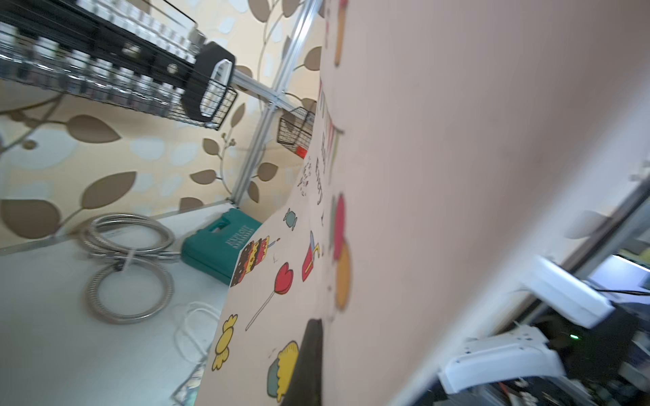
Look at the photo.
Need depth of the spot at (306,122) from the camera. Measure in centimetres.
Roughly 77.1 centimetres.
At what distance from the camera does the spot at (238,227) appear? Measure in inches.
26.4 inches, roughly.
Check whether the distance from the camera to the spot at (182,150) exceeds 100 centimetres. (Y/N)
N.
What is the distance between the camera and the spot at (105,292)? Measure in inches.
Estimated at 16.0 inches.
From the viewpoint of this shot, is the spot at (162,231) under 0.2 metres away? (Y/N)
N.
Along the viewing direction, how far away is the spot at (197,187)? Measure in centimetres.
It's roughly 73.0 centimetres from the lens.
